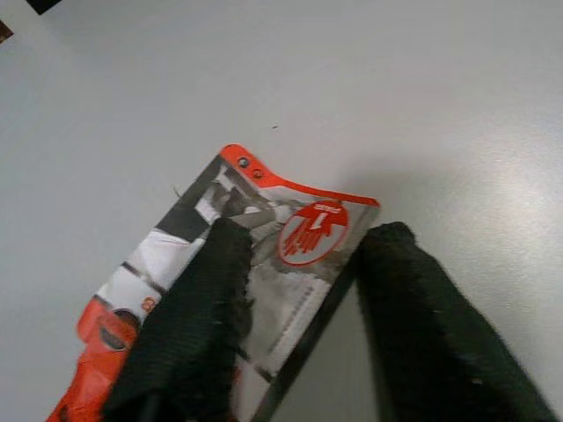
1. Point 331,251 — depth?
About 100 mm from the camera.
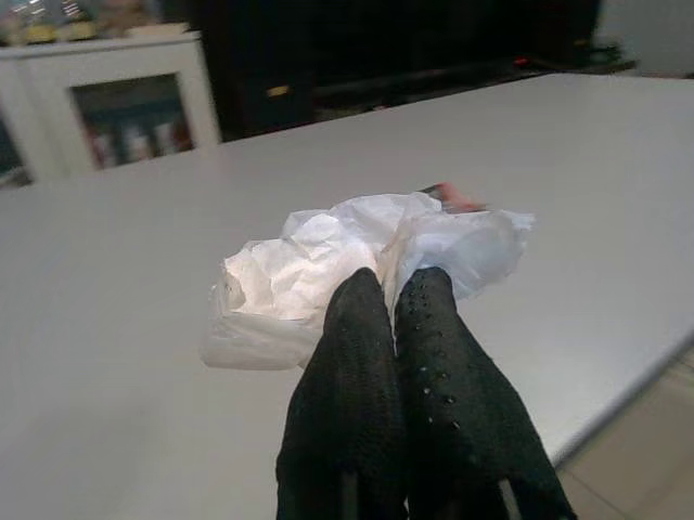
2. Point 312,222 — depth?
About 132 mm from the camera.
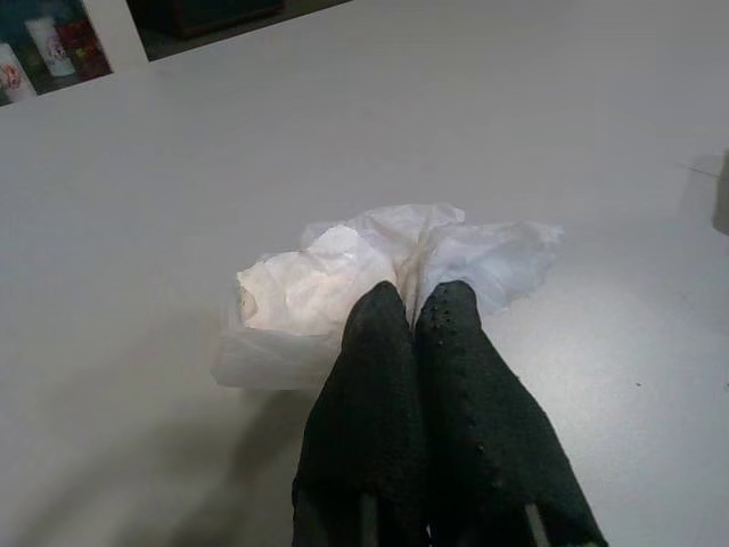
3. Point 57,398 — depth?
About 171 mm from the camera.
